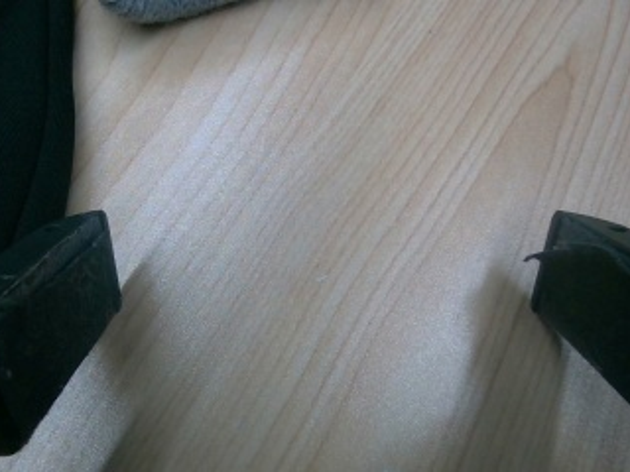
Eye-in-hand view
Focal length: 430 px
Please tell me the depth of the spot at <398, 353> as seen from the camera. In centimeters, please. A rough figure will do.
9 cm
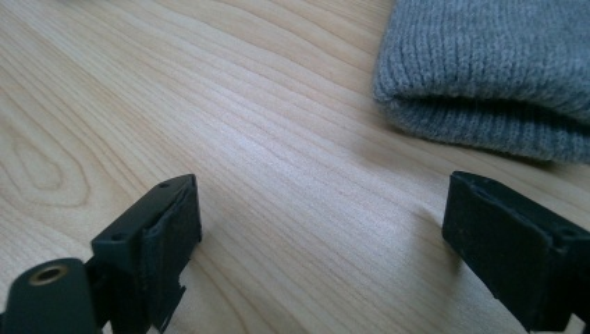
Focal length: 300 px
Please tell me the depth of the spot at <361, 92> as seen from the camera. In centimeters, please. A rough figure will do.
13 cm
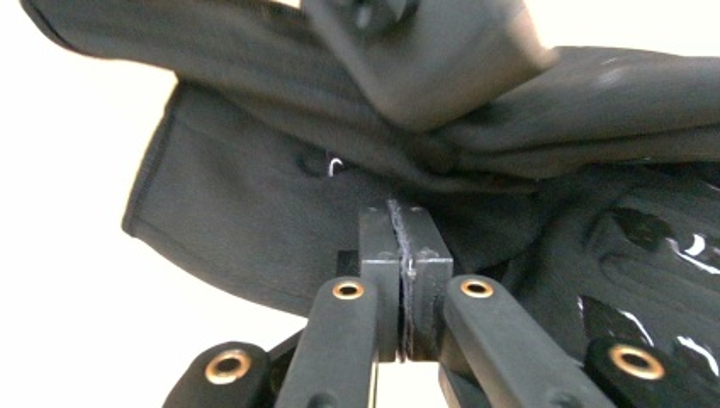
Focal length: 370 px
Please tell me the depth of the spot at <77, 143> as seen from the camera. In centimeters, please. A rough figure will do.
15 cm
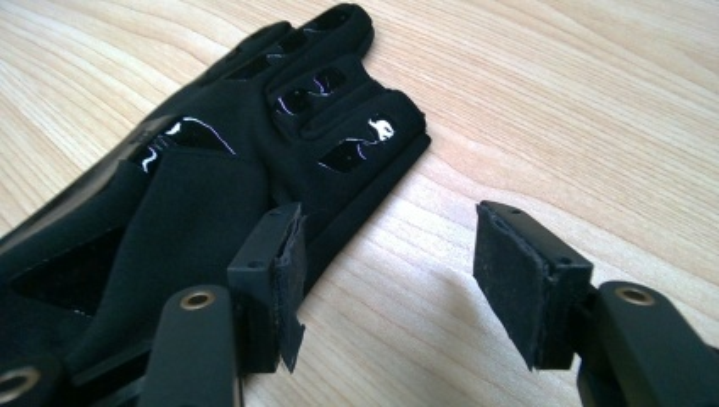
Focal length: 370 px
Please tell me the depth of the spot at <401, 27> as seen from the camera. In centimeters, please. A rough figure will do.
18 cm
